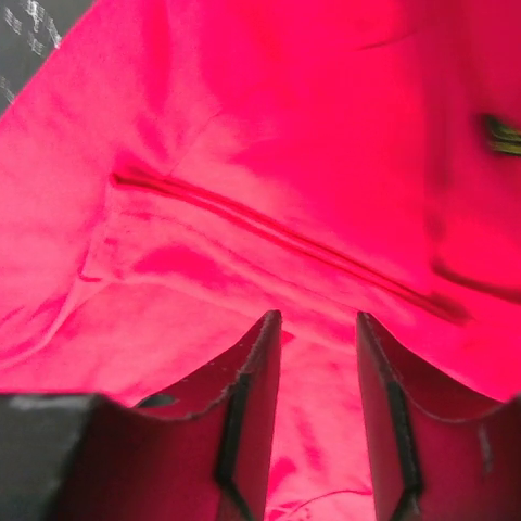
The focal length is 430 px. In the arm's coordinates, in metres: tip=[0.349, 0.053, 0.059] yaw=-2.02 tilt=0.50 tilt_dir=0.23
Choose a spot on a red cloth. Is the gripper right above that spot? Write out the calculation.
Red cloth: pixel (302, 135)
Spot straight below the gripper: (353, 261)
Error right in the picture ≈ -0.022 m
Error up in the picture ≈ 0.054 m
Picture right, in the arm's axes = (cos(yaw), sin(yaw)) = (cos(-2.02), sin(-2.02)) = (-0.434, -0.901)
Picture up, in the arm's axes = (-sin(yaw), cos(yaw)) = (0.901, -0.434)
Move = error right × picture right + error up × picture up = -0.022 × (-0.434, -0.901) + 0.054 × (0.901, -0.434) = (0.058, -0.004) m
Target = tip + move = (0.349, 0.053) + (0.058, -0.004) = (0.407, 0.049) m
Length of the move = √(0.058² + (-0.004)²) = 0.058 m
Lined up (within 0.02 m)? 0.058 ≥ 0.02, so no
